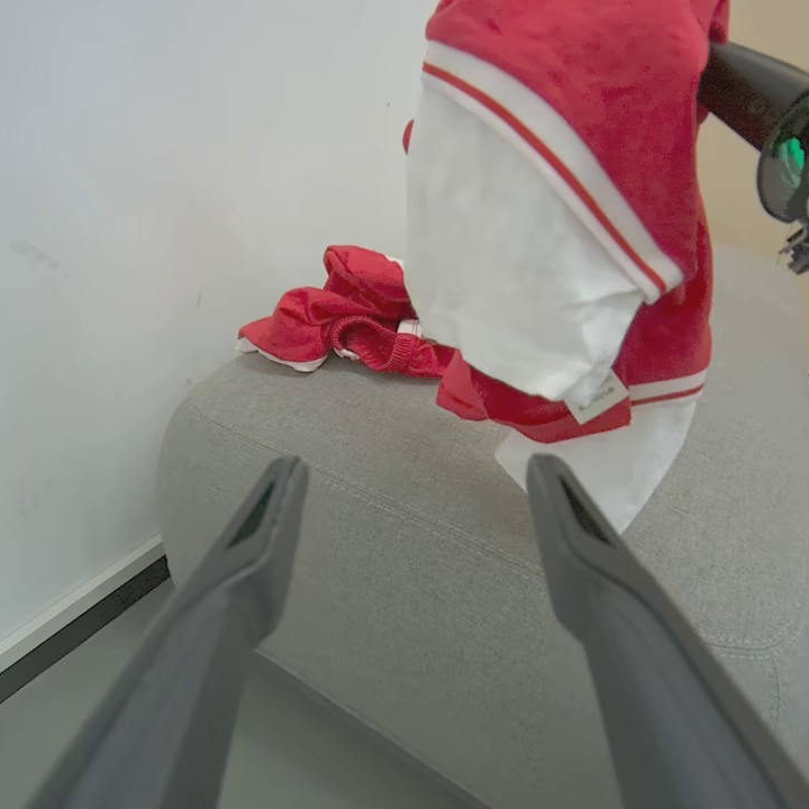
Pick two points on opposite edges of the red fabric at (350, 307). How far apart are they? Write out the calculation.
True size: about 8.9 cm
Endpoints: (346, 349), (358, 247)
Apparent size = sqrt((358 - 346)^2 + (349 - 247)^2) = 103 px
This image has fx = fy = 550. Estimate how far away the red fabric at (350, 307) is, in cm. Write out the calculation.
Distance = focal length * true size / apparent size = 550 * 8.9 / 103 = 47.5 cm
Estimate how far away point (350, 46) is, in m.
0.697
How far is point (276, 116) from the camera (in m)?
0.641
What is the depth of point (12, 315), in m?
0.468
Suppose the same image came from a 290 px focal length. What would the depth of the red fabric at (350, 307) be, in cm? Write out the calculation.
Distance = focal length * true size / apparent size = 290 * 8.9 / 103 = 25.1 cm
